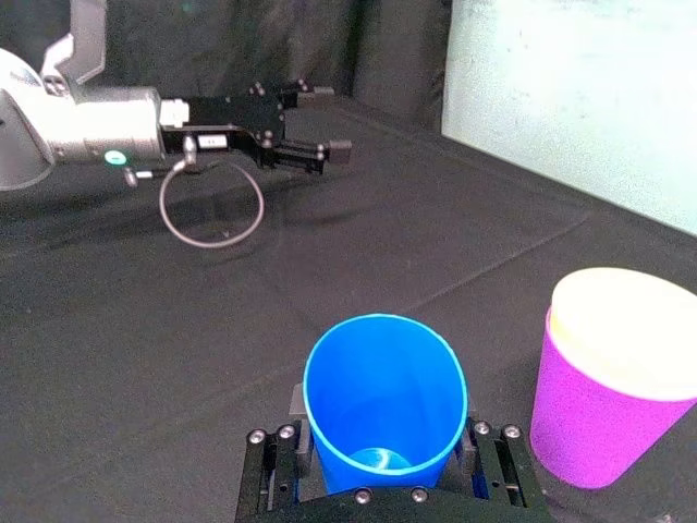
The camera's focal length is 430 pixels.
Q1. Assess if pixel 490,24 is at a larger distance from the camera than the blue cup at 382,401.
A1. Yes.

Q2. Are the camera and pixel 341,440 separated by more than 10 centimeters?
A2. Yes.

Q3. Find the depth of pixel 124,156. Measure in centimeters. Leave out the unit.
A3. 33.1

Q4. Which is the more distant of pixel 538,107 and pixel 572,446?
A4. pixel 538,107

